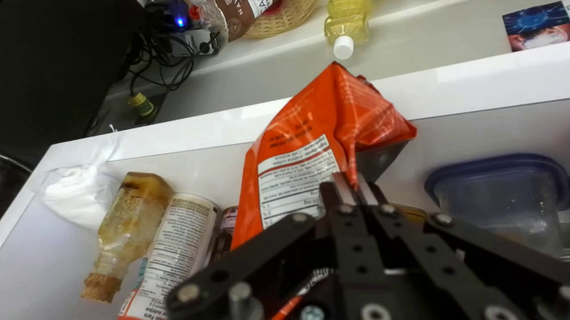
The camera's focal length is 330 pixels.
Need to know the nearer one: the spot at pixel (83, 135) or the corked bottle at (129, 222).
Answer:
The corked bottle at (129, 222)
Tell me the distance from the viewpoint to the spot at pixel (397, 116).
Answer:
Approx. 6.6 inches
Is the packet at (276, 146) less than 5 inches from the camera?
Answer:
No
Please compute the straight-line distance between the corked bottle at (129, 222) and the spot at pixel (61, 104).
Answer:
Approx. 10.0 inches
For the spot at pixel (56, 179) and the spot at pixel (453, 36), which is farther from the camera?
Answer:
The spot at pixel (453, 36)
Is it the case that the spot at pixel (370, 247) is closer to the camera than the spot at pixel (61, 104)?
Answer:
Yes
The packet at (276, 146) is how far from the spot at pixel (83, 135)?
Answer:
Approx. 16.0 inches
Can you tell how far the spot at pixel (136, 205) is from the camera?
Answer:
Approx. 12.5 inches
